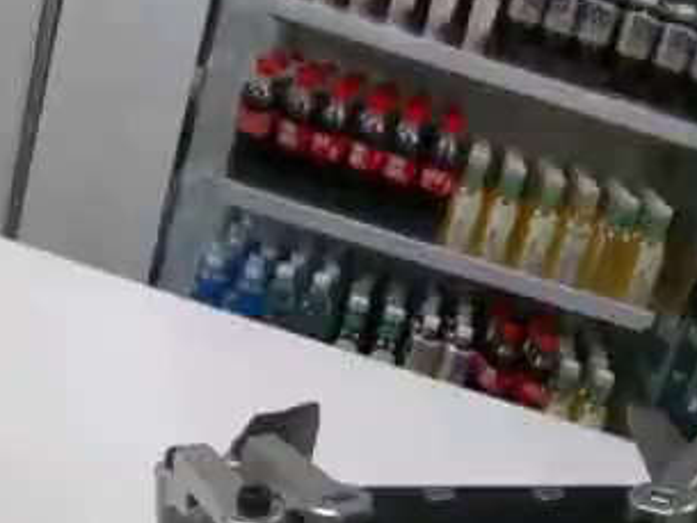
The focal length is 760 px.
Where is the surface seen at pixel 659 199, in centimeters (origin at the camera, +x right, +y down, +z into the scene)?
(60.6, -12.0, 140.7)

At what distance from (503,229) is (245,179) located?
1.624ft

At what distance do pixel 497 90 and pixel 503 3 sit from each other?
0.306 m

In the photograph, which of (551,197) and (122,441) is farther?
(551,197)

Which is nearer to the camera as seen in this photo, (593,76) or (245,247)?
(593,76)

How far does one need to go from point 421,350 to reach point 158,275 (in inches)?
19.80

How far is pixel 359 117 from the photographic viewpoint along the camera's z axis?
141.3cm

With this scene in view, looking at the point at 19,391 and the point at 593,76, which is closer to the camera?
the point at 19,391

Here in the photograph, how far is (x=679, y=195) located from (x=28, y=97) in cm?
167.4

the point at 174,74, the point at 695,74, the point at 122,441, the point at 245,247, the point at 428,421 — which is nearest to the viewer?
the point at 122,441

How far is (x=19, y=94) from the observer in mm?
2110

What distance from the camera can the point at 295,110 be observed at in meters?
1.417

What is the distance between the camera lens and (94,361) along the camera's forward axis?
1.868ft

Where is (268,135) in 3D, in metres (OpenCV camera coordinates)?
(-0.144, -0.235, 1.423)

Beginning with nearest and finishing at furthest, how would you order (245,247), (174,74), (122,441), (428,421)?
1. (122,441)
2. (428,421)
3. (245,247)
4. (174,74)

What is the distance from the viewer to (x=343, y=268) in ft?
5.292

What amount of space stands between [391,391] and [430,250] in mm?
774

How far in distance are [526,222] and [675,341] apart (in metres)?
0.344

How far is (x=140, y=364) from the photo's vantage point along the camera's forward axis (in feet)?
1.925

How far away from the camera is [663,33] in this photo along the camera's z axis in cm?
131.6

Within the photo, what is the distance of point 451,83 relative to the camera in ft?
5.409

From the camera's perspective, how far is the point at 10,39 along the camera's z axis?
2081mm

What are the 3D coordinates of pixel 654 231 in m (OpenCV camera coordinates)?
(0.581, -0.056, 1.374)
